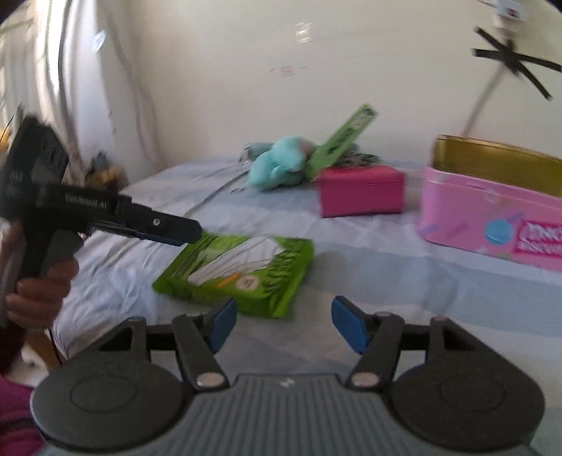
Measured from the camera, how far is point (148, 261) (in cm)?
27.6

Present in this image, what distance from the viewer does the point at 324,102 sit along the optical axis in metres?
0.521

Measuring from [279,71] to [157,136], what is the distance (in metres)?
0.513

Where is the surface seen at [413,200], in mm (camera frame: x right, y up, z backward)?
(170, 51, -313)

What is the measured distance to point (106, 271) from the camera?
0.884ft

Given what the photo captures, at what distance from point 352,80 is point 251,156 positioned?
27.8 cm

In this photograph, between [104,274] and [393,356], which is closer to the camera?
[393,356]

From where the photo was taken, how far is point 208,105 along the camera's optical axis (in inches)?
25.59

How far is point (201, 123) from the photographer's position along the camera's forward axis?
0.694m

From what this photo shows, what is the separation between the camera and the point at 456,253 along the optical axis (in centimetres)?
20.5

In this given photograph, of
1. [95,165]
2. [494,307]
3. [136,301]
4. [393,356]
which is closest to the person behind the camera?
[393,356]

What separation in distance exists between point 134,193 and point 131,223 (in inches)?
19.36

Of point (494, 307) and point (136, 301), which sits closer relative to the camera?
point (494, 307)

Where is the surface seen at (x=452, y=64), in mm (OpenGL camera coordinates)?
(334, 350, -348)

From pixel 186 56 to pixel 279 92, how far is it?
33.5cm

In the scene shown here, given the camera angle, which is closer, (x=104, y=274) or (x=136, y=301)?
(x=136, y=301)

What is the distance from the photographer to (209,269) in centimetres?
20.7

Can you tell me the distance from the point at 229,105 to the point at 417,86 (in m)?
0.472

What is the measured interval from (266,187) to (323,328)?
283 millimetres

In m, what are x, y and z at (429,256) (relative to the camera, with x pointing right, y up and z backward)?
(0.130, -0.016, -0.209)

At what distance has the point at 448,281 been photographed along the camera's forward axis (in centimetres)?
17.9

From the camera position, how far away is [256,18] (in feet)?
1.511

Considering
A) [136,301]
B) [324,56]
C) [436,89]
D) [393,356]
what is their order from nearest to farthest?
[393,356] < [136,301] < [436,89] < [324,56]
